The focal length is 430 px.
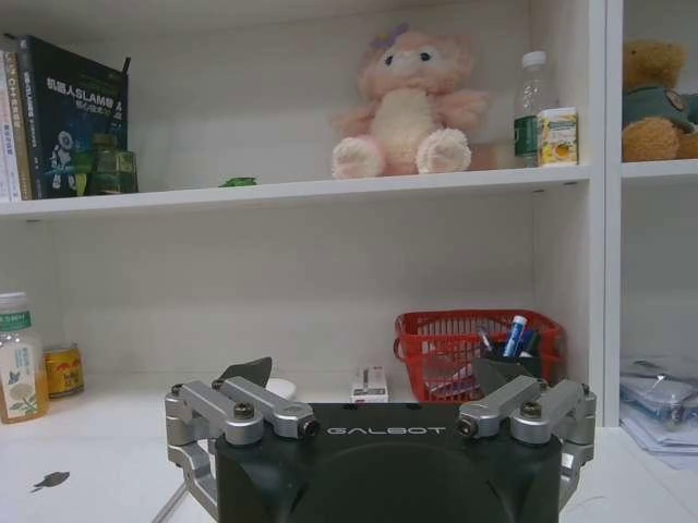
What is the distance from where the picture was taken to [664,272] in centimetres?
76.9

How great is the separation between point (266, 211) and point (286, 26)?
13.62 inches

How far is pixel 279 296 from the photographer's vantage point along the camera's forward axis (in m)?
0.85

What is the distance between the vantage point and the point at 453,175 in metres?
0.56

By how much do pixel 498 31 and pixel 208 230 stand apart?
2.140ft

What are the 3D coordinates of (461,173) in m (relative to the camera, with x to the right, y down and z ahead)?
(0.144, -0.122, 0.557)

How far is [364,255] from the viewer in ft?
2.70

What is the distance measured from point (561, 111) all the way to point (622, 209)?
0.31 metres

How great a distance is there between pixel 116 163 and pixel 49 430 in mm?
435

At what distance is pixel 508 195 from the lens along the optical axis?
779 millimetres

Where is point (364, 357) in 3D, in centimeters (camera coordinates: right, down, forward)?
(2.7, 17.7, 84.2)

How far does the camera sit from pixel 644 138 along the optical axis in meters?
0.54

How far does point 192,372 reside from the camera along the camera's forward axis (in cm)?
88.3

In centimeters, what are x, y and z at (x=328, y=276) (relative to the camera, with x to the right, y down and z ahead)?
(-4.3, 1.6, 83.4)

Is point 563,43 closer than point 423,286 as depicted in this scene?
Yes

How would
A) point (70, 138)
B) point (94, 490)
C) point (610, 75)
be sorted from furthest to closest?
1. point (70, 138)
2. point (610, 75)
3. point (94, 490)

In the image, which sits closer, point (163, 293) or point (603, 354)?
point (603, 354)

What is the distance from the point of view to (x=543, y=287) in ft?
2.42

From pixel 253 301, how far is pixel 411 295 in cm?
31.2

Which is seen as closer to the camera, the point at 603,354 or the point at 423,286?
the point at 603,354

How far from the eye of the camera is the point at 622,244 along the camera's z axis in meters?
0.77

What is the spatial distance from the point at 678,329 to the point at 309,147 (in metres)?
0.76

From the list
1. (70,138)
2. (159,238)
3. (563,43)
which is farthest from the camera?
(159,238)
